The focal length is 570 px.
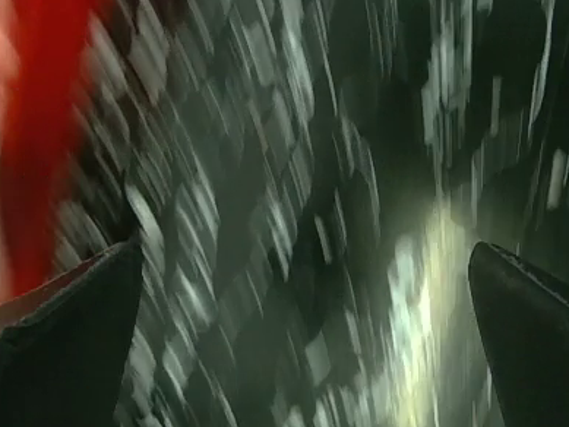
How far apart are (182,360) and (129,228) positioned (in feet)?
0.353

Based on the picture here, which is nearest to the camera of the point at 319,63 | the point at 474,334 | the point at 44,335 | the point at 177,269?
the point at 44,335

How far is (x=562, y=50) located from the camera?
27.1cm

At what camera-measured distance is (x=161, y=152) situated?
42.5cm

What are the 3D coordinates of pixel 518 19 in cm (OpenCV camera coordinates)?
(12.0, -9.9, 28.3)

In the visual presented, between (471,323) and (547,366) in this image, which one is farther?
(471,323)

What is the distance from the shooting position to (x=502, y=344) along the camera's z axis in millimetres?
128

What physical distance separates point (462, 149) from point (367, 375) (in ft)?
0.450

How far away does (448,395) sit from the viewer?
301 mm

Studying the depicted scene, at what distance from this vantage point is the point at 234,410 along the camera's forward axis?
15.02 inches

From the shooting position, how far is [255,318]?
0.373 metres

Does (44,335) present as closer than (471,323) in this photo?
Yes

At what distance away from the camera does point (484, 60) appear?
29.2 centimetres

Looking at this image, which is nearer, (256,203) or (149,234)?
(256,203)

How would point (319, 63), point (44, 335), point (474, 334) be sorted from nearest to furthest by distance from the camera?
point (44, 335)
point (474, 334)
point (319, 63)

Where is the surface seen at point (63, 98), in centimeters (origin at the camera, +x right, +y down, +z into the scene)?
(-18.0, -9.4, 47.2)

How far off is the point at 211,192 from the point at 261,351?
11.2 centimetres

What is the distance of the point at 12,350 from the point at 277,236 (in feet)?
0.917

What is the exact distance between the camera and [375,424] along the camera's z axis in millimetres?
324

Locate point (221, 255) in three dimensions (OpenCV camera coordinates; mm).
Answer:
(-42, 28, 391)

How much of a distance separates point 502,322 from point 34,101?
0.414 metres

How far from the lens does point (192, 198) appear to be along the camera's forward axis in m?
0.407
